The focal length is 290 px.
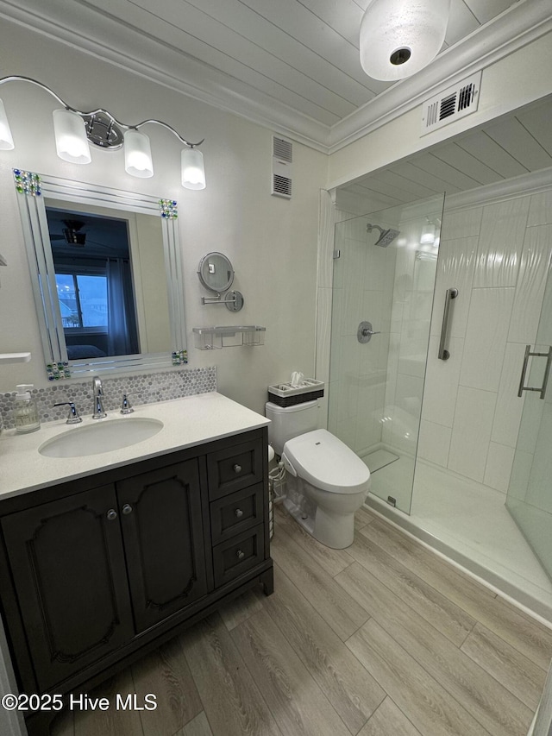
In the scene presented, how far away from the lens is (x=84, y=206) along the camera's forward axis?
1229 mm

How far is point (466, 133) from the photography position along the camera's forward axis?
1.32 meters

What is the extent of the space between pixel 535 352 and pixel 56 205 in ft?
8.38

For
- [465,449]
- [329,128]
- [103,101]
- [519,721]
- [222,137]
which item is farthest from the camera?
[465,449]

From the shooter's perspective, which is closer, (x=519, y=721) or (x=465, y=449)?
(x=519, y=721)

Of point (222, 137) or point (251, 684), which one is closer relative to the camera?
point (251, 684)

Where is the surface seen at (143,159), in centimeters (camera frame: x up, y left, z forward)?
(85, 54, 119)

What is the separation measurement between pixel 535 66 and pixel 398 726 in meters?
2.41

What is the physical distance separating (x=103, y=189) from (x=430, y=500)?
8.62 ft

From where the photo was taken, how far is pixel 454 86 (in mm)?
1315

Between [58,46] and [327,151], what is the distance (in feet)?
4.79

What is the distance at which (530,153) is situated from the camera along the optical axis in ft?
5.09

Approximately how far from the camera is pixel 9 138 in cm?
98

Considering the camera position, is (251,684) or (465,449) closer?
(251,684)

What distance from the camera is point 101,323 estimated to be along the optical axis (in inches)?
51.4

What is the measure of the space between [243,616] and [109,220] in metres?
1.87

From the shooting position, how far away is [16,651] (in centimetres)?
84

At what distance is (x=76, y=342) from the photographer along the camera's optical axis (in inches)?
49.8

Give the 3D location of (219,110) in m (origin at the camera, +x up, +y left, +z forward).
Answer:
(1.33, 0.29, 1.50)

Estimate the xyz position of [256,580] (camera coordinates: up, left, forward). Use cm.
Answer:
(-99, 9, 136)

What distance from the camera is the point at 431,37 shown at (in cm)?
90

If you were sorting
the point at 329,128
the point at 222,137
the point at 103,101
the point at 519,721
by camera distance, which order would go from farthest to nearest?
the point at 329,128 → the point at 222,137 → the point at 103,101 → the point at 519,721

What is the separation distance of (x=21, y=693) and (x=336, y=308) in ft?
7.57
